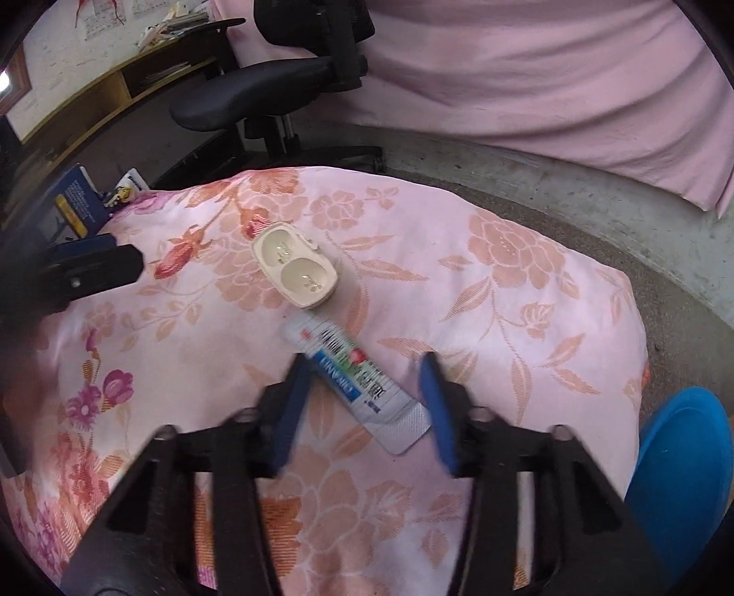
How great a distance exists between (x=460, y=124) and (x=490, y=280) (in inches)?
30.63

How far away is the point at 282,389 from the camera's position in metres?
0.091

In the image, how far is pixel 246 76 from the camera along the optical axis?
1.526 feet

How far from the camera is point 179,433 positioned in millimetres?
66

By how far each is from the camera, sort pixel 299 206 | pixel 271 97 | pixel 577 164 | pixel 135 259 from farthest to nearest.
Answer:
1. pixel 577 164
2. pixel 271 97
3. pixel 299 206
4. pixel 135 259

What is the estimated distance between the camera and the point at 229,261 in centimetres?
15.6

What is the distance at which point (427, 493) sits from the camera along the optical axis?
0.271 feet

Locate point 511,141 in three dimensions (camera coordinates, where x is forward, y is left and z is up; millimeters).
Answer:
(662, -439, 441)

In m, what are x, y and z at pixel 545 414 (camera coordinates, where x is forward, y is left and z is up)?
(0.093, -0.078, -0.053)

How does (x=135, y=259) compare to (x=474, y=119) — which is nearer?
(x=135, y=259)

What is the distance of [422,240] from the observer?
151 millimetres

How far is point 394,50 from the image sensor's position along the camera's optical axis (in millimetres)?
584

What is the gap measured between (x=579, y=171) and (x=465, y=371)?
950 mm

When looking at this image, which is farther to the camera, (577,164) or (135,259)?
(577,164)

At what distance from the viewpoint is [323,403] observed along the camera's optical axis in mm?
111

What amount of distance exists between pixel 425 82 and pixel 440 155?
0.984 ft

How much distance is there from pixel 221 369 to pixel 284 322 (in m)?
0.038

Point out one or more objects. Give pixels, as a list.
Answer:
- blue round container (684, 482)
- tall blue box (78, 202)
